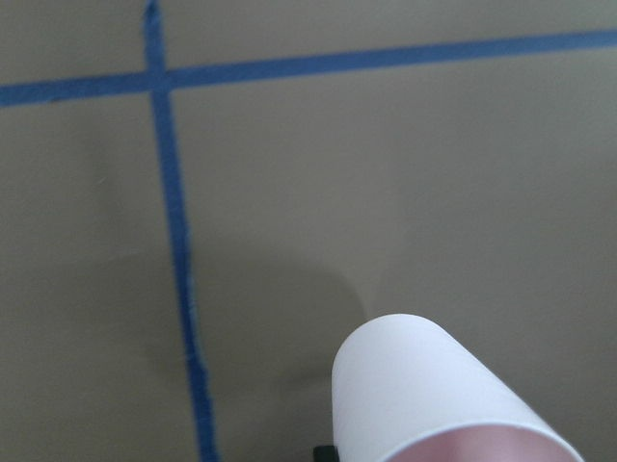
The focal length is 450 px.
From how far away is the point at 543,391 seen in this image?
261 millimetres

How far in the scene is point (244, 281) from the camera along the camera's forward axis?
230 millimetres

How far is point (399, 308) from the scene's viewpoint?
244mm

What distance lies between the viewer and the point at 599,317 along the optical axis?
0.872 ft

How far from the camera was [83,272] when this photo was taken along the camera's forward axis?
21.7 centimetres

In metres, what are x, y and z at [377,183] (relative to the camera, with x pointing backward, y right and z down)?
(-0.241, 0.037, -0.027)

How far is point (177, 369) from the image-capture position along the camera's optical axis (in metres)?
0.226

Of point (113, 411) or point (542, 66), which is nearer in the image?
point (113, 411)

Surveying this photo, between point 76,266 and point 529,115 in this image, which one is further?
point 529,115

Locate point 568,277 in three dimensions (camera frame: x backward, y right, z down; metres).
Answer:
(-0.262, 0.151, 0.026)

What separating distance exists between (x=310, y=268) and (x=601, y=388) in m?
0.192

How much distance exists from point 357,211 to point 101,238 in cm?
12.9

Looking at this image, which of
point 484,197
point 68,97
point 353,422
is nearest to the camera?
point 353,422

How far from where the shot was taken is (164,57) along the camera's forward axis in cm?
22.0

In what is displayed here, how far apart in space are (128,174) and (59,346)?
8.9 centimetres

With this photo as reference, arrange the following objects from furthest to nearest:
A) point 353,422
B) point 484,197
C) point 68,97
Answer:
point 484,197, point 68,97, point 353,422

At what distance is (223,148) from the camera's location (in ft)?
0.742

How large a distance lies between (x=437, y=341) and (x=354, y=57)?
151 millimetres

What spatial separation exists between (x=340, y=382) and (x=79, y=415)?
13.5cm

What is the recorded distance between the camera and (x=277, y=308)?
234 mm

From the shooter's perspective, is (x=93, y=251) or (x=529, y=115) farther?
(x=529, y=115)

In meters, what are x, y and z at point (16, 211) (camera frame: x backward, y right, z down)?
(-0.210, -0.137, -0.011)

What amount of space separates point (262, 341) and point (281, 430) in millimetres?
49
